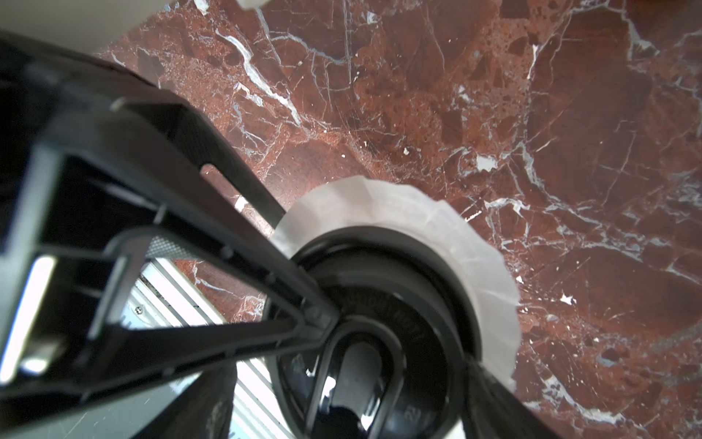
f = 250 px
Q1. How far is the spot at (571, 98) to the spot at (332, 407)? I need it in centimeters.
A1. 30.4

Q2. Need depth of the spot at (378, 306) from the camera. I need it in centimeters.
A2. 8.5

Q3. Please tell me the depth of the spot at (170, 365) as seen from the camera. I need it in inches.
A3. 2.6

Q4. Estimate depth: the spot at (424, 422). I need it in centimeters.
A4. 9.1

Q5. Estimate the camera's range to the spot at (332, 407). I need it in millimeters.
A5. 92

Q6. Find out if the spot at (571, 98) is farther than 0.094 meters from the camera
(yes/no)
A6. Yes.

